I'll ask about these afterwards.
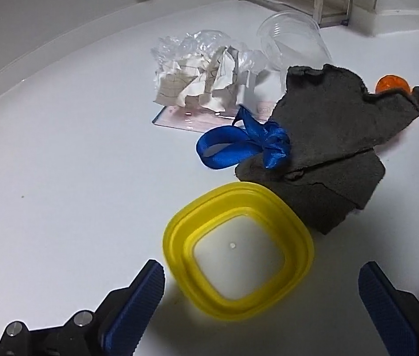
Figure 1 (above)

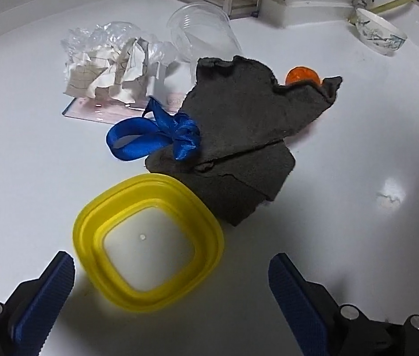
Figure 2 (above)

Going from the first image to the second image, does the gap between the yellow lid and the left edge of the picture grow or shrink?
shrink
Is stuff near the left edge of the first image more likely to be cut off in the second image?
yes
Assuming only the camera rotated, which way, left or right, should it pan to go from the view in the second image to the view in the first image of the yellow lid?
left
